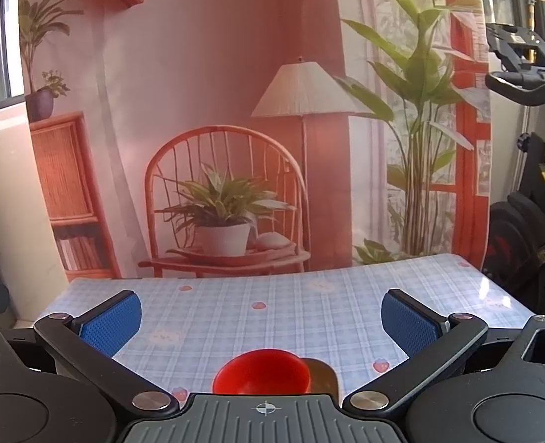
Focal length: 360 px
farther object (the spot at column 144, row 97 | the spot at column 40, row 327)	the spot at column 144, row 97
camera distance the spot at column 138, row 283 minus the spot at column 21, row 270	-57.1 centimeters
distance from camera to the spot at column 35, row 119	83.0 centimeters
